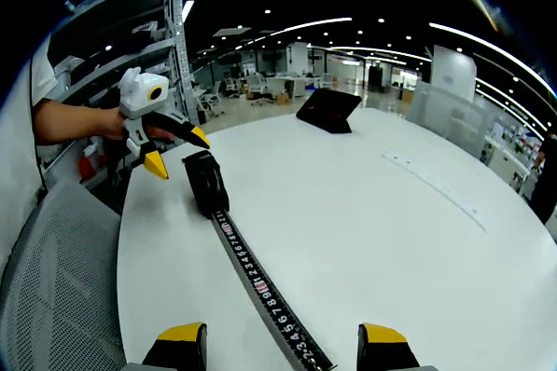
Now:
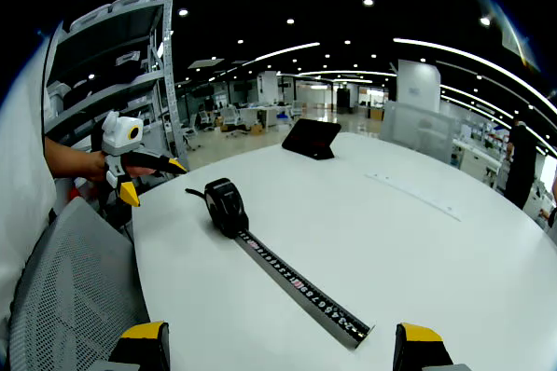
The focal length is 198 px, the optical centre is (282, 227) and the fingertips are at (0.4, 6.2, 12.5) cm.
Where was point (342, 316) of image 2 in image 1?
[303, 340]
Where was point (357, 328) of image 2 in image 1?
[317, 361]
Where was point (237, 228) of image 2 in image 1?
[215, 208]
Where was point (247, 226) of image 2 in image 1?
[226, 205]
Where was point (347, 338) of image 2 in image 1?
[302, 370]
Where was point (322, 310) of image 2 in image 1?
[280, 328]
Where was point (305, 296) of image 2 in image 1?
[265, 306]
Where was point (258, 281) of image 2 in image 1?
[222, 274]
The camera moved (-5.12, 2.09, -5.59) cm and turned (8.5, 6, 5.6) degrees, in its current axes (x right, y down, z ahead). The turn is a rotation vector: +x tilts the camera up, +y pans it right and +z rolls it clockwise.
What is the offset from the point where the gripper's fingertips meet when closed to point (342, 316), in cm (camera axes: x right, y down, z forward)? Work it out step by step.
Match in image 1: (303, 340)
Lens distortion: significant, but it mostly cancels in the depth
With the camera's turn undone = (303, 340) rotated by (-8.5, -6, -5.6) degrees = (297, 380)
Disparity in y = 380 - 316 = 64 px
Pixels from centre = 380 - 227 = 153 px
Depth = (focal length * move down - pixels from centre * move ahead) / disparity = (198 * 2.09 - 153 * (-5.59)) / 64 = (413.82 - (-855.27)) / 64 = 1269.09 / 64 = 19.8 cm
Right of the camera ~ 6.7 cm
Down from the camera ~ 9.9 cm
From the fingertips = (right, down, depth) - fingertips = (6.7, 9.9, 19.8) - (0.4, 6.2, 12.5) = (6.3, 3.7, 7.3) cm
Is that point where the fingertips would close? no
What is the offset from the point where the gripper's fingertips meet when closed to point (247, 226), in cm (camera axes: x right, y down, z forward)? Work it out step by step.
Match in image 1: (226, 205)
Lens distortion: small
With the camera's turn undone = (226, 205) rotated by (-8.5, -6, -5.6) degrees = (203, 241)
Disparity in x = 203 - 247 = -44 px
Pixels from centre = 203 - 282 = -79 px
Depth = (focal length * move right - pixels from centre * move ahead) / disparity = (198 * (-5.12) - (-79) * (-5.59)) / (-44) = (-1013.76 - 441.61) / (-44) = -1455.37 / (-44) = 33.1 cm
Right of the camera = (x - centre x) * depth / focal length = (247 - 282) * 33.1 / 198 = -5.9 cm
Down from the camera = (y - centre y) * depth / focal length = (226 - 227) * 33.1 / 198 = -0.2 cm
From the fingertips = (right, down, depth) - fingertips = (-5.9, -0.2, 33.1) - (0.4, 6.2, 12.5) = (-6.3, -6.4, 20.6) cm
Is that point where the fingertips would close? no
